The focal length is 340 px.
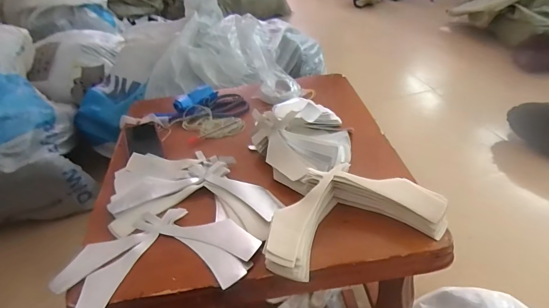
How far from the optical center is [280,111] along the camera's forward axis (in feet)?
2.570

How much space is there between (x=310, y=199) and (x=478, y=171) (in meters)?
1.119

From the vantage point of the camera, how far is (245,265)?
529 mm

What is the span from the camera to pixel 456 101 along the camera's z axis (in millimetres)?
2313

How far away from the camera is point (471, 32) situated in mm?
2157

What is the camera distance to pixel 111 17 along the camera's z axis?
6.982ft

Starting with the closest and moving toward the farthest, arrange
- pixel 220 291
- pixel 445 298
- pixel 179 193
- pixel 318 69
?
pixel 220 291 → pixel 179 193 → pixel 445 298 → pixel 318 69

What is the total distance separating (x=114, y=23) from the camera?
2164mm

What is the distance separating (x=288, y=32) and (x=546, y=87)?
4.755 feet

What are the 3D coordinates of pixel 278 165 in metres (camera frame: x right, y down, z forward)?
(0.008, 0.023, 0.685)

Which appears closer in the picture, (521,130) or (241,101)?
(241,101)

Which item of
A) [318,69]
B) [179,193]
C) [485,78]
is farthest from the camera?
[485,78]

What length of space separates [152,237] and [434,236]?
0.470 meters

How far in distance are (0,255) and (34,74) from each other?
2.494 ft

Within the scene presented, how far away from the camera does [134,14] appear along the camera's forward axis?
226.7 cm

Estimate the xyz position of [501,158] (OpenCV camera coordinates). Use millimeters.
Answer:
(916, 17, 1399)

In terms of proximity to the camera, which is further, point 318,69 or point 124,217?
point 318,69

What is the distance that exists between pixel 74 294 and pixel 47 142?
81.4cm

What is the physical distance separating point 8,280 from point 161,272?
34.68 inches

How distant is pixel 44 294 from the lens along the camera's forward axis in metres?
1.119

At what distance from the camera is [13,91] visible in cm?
117.0

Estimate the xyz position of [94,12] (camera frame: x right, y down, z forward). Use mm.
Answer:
(-1063, -841, 2027)
